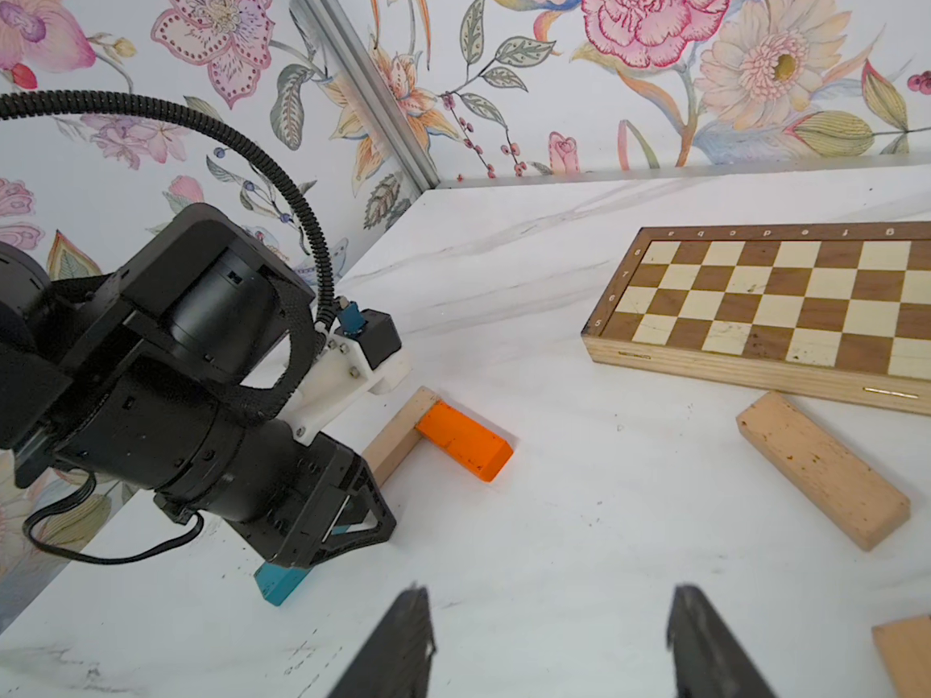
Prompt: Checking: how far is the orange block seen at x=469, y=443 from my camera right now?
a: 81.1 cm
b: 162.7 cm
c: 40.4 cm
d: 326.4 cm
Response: c

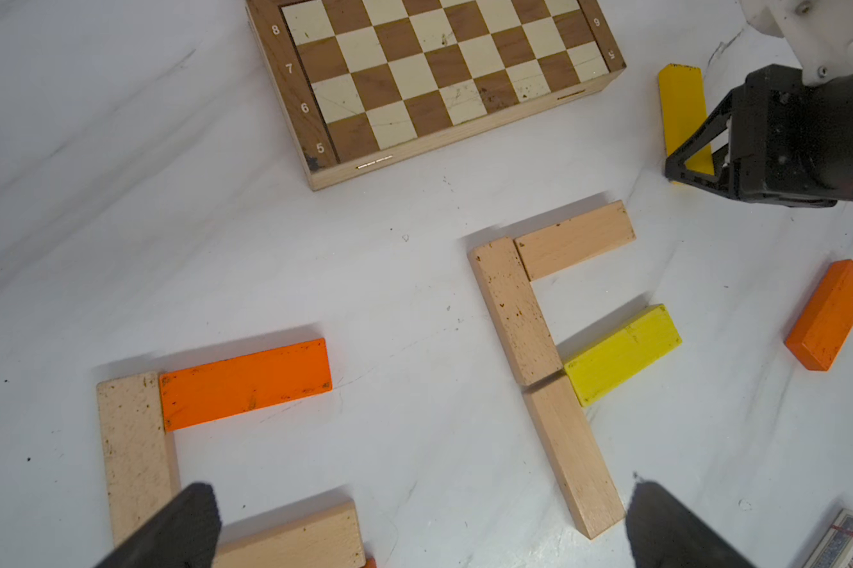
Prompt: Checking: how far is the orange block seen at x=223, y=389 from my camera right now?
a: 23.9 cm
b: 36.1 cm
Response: a

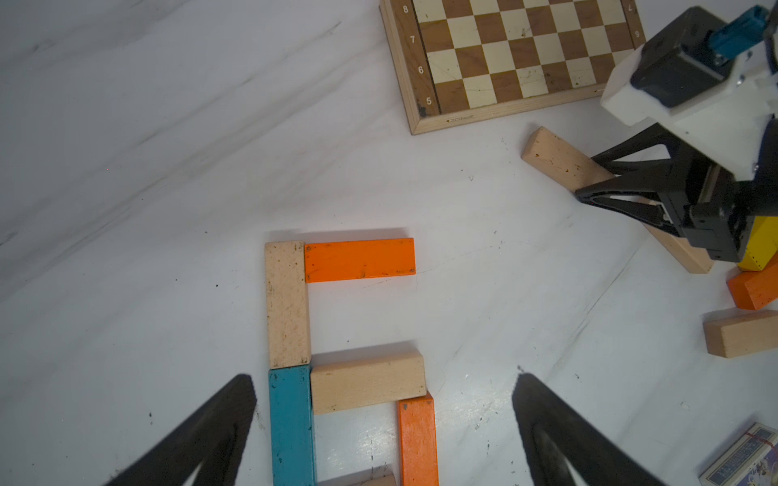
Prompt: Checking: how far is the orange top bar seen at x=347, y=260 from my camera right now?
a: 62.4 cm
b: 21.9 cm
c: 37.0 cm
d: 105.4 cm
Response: b

